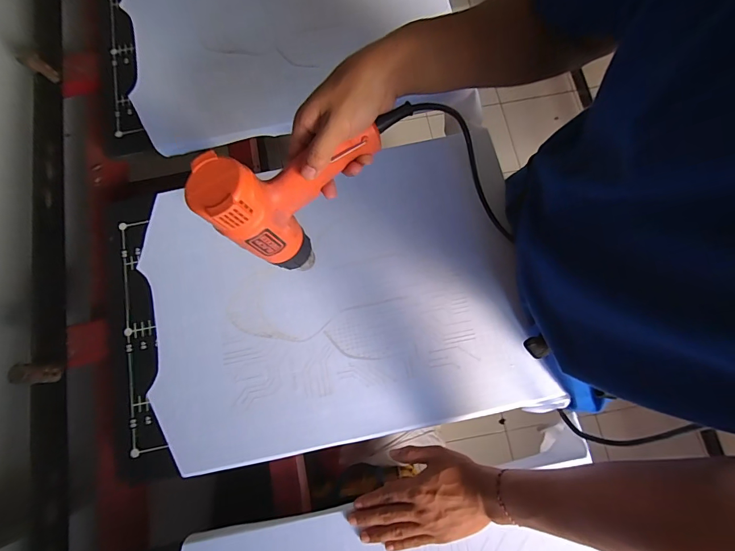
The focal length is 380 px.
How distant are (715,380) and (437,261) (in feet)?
1.139

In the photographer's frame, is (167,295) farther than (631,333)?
Yes

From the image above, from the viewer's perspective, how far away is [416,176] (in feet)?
1.860

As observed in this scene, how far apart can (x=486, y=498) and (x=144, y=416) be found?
44.3 cm

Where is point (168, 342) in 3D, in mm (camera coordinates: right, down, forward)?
(-276, 93, 533)

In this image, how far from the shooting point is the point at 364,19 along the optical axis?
0.712 meters

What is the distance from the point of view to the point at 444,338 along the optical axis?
52.6 centimetres

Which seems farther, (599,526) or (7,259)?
(7,259)

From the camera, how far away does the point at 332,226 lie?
1.822ft

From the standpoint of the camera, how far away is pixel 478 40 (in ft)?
1.123

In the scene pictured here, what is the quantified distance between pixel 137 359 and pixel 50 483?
178mm

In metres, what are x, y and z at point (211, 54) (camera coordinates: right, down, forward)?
(-0.266, -0.378, 0.657)

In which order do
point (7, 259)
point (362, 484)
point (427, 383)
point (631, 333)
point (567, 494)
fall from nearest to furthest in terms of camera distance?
point (631, 333)
point (567, 494)
point (427, 383)
point (7, 259)
point (362, 484)

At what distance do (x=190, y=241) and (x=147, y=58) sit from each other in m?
0.356

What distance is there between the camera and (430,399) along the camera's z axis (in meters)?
0.507

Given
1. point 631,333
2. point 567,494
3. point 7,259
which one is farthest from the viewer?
point 7,259

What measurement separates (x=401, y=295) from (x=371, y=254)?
7.4 centimetres

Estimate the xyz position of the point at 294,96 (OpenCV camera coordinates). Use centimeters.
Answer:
(-11.9, -29.2, 62.8)

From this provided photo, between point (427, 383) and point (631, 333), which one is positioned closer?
point (631, 333)

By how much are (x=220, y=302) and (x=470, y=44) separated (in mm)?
437

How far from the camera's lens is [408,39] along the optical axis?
327mm

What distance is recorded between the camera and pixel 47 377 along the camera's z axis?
1.636 ft

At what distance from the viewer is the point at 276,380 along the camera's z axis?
0.519 m
